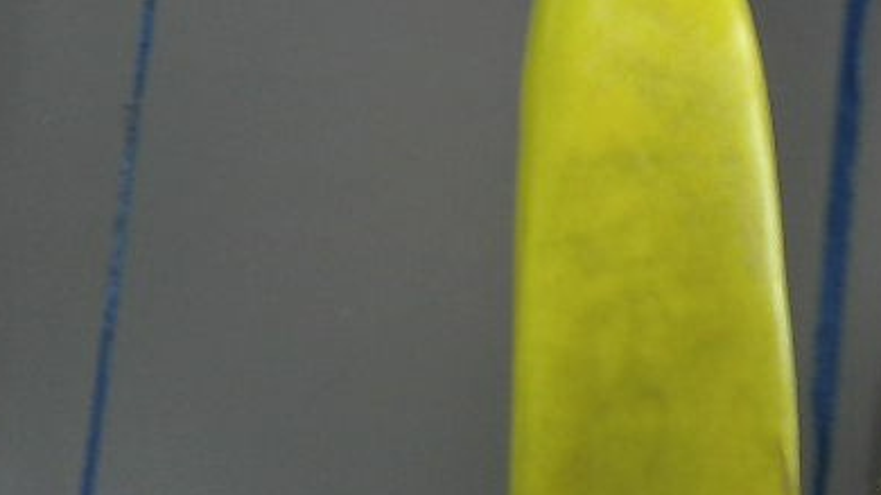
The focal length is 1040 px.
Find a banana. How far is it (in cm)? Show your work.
Pixel: (653, 401)
Endpoints: (516, 253), (782, 253)
Size in pixels = 782 − 516 = 266 px
True size ≈ 3.3 cm
Depth = focal length × true size / size in pixels = 1040 × 3.3 / 266 = 12.9 cm
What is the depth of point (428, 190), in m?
0.500
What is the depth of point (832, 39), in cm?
42.0
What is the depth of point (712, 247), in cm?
12.4
